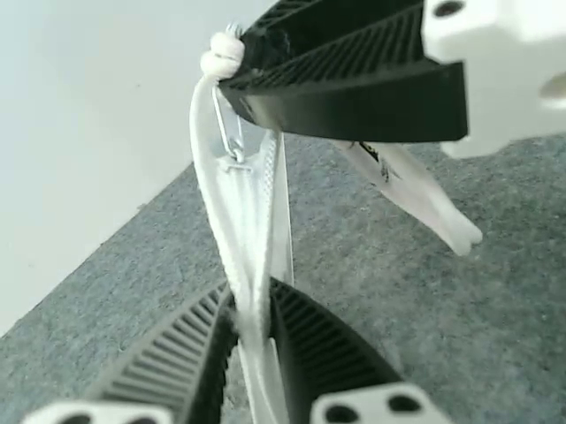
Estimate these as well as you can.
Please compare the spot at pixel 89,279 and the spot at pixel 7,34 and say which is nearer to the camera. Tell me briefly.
Going with the spot at pixel 7,34.
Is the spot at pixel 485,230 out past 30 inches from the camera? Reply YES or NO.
NO
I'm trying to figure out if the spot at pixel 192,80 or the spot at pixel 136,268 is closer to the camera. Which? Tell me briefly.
The spot at pixel 136,268, it seems.
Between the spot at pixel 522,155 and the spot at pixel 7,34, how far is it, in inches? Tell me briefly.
I'd say 17.6 inches.
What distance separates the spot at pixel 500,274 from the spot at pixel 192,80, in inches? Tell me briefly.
Roughly 15.5 inches.
